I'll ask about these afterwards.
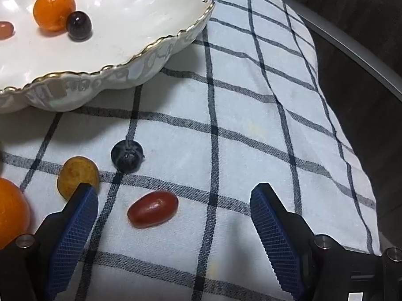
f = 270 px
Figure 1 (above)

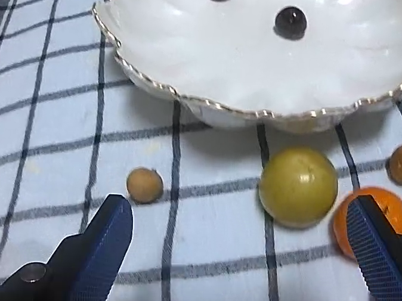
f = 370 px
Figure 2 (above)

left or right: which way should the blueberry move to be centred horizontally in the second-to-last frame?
right
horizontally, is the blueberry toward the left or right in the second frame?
right
